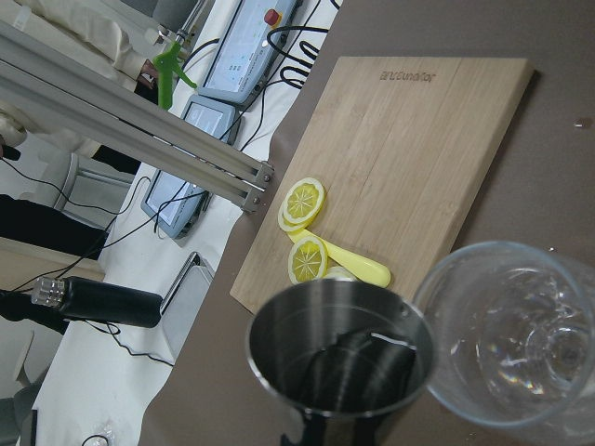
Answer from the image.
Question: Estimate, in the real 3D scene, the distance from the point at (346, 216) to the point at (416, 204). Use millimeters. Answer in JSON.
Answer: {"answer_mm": 80}

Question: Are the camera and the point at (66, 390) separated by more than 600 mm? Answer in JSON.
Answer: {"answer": true}

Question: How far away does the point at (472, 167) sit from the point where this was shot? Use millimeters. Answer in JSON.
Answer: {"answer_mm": 367}

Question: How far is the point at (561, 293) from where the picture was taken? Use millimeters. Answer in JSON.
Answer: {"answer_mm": 156}

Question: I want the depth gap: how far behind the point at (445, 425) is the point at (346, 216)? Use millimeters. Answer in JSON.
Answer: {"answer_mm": 112}

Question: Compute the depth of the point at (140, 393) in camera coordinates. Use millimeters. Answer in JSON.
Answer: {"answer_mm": 840}

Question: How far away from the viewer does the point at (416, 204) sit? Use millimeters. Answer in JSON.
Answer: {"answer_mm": 393}

